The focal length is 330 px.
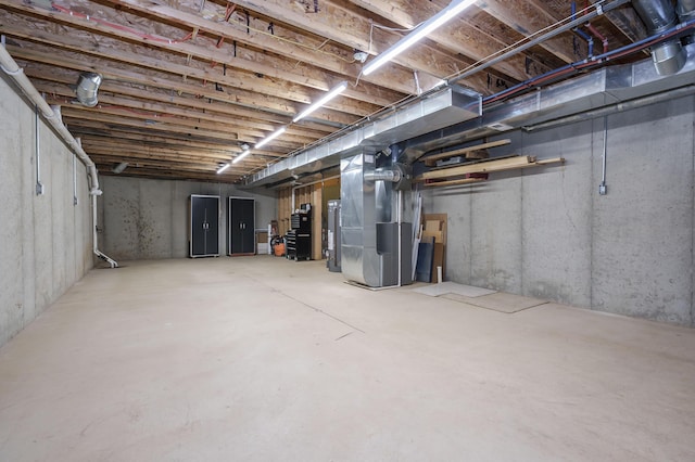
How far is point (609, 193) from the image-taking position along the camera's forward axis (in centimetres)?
378

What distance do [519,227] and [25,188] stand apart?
19.2 ft

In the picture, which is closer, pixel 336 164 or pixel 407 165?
pixel 407 165

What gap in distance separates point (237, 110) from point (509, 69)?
132 inches

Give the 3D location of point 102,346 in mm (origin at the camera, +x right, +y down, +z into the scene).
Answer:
(-2076, 981, 2770)

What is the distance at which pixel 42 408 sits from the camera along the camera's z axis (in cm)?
183

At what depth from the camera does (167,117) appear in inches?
188

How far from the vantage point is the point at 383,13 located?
95.7 inches

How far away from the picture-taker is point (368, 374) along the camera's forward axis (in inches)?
88.4

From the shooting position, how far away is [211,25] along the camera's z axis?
2.54 m

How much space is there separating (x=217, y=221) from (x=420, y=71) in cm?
866

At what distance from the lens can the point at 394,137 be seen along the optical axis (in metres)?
4.77

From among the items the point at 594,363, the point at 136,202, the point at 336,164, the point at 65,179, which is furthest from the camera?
the point at 136,202

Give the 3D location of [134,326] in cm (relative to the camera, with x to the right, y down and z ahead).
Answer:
(-215, 97, 329)

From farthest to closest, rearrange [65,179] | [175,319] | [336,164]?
1. [336,164]
2. [65,179]
3. [175,319]

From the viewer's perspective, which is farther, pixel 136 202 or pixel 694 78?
pixel 136 202

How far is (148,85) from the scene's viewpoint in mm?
3908

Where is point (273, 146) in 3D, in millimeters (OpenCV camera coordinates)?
(-1478, -1673, 6492)

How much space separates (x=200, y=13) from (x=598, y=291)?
4.90 metres

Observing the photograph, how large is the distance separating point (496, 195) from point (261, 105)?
3616 mm

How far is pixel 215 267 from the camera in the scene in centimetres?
794

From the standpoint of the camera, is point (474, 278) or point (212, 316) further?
point (474, 278)

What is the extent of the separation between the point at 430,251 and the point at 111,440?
495 cm
